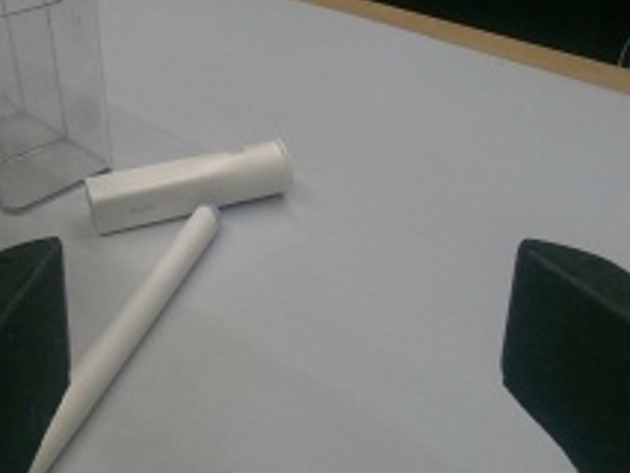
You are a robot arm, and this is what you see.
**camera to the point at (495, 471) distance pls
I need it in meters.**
0.195

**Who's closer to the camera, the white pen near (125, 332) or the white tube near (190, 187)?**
white pen

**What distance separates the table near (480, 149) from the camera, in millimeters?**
353

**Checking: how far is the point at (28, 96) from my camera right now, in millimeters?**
247

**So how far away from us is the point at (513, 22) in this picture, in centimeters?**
192.9

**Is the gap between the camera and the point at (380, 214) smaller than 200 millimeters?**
No.

